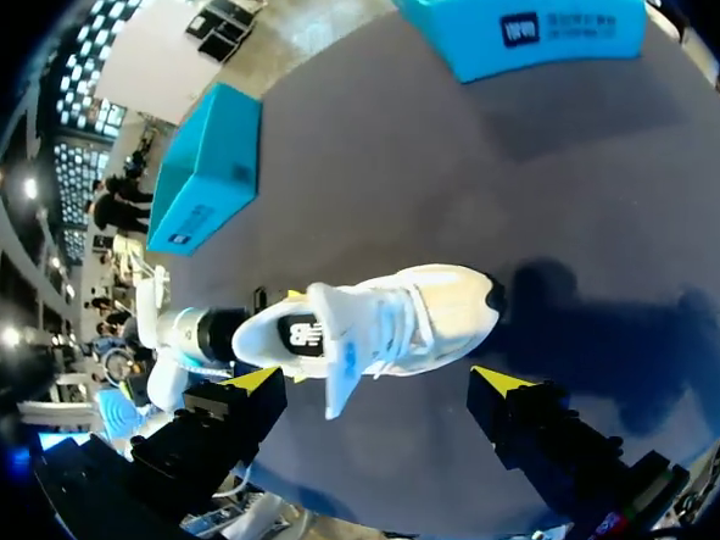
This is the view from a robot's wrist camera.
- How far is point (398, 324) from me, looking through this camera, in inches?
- The camera is 7.5 inches from point (398, 324).
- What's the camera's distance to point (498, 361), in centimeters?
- I'd estimate 22.6 centimeters.
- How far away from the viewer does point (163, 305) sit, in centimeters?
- Close to 195.7 centimeters.
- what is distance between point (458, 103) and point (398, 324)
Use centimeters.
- Straight line: 29.0 centimeters.
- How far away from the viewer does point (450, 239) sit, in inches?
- Somewhere near 10.5 inches.
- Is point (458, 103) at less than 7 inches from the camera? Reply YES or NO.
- NO.
